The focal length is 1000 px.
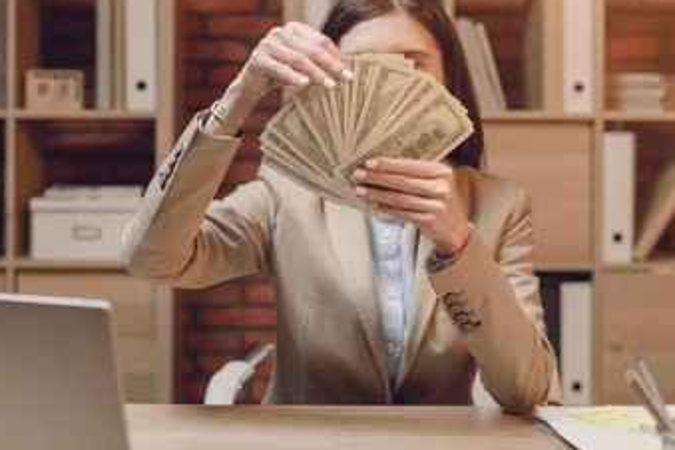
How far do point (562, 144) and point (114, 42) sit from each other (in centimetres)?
120

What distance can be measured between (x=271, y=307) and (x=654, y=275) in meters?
1.11

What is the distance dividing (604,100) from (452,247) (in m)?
1.49

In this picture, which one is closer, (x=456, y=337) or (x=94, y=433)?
(x=94, y=433)

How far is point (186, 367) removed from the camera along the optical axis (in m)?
3.01

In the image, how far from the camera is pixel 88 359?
30.8 inches

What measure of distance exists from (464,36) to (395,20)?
38.2 inches

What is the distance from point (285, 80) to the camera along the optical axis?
1346 mm

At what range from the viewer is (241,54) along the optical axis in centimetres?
297

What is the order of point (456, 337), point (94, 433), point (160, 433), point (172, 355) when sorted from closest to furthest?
1. point (94, 433)
2. point (160, 433)
3. point (456, 337)
4. point (172, 355)

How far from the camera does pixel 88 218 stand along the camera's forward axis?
2.59 m

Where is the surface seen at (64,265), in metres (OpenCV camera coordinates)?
(-0.71, 0.11, 2.57)

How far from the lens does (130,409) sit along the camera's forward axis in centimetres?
135

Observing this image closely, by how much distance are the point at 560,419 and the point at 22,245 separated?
177cm

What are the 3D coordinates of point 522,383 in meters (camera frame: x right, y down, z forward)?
(0.25, 0.21, 1.36)

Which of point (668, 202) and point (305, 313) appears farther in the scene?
point (668, 202)

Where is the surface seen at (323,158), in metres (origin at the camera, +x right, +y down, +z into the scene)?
(-0.02, -0.09, 1.38)

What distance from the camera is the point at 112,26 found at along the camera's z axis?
8.45ft

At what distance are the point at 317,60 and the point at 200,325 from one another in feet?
5.92

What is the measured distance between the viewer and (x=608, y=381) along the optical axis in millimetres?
2629

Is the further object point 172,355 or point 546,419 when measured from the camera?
point 172,355

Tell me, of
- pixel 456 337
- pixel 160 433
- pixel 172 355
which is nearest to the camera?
pixel 160 433

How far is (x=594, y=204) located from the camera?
103 inches
